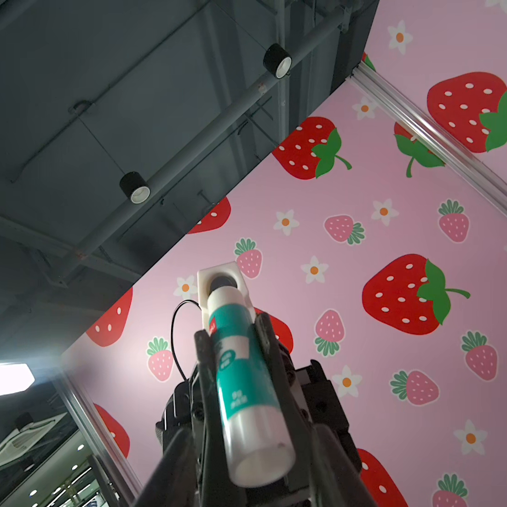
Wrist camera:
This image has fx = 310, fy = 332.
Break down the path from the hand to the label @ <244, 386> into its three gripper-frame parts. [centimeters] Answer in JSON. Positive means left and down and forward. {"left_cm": 0.2, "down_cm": -1.3, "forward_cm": 1.0}
